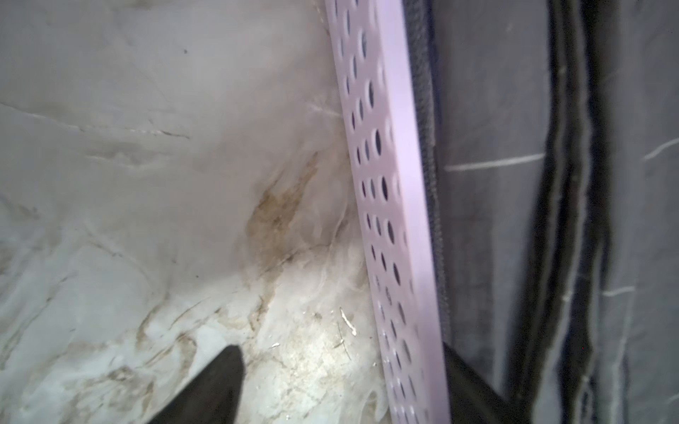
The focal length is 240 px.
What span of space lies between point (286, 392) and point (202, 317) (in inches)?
2.54

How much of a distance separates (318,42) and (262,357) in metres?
0.165

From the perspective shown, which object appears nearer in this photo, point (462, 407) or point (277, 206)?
point (462, 407)

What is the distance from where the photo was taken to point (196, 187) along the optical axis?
12.1cm

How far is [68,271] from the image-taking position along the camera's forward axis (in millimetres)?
116

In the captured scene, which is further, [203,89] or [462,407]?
[203,89]

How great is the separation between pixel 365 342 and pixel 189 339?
0.327 ft

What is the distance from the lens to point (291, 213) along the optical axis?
13.0cm

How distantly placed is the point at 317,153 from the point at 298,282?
0.068 metres

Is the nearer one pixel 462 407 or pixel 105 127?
pixel 462 407

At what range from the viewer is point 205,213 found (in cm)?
12.3

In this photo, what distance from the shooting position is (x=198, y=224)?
123 millimetres

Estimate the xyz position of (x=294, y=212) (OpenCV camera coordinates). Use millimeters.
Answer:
(-23, -3, 131)

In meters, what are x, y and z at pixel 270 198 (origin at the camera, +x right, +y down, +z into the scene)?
(-0.035, -0.010, 0.128)

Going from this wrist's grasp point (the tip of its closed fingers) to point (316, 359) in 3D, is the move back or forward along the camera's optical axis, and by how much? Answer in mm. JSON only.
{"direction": "forward", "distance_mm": 47}

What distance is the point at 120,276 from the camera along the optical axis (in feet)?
0.394

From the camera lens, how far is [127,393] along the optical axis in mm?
127

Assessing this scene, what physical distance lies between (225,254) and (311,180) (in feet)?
0.193

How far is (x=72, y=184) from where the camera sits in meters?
0.113

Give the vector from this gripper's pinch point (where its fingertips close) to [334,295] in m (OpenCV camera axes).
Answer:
(-0.001, -0.007, 0.044)

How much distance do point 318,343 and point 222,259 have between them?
0.072 m

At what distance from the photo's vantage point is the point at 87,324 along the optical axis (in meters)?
0.120

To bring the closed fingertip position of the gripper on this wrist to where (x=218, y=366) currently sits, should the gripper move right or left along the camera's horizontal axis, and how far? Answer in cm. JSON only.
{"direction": "left", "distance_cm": 3.9}

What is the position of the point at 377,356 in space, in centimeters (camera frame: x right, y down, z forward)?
(2.6, 8.2, 14.9)

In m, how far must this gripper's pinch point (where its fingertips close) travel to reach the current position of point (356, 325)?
0.051
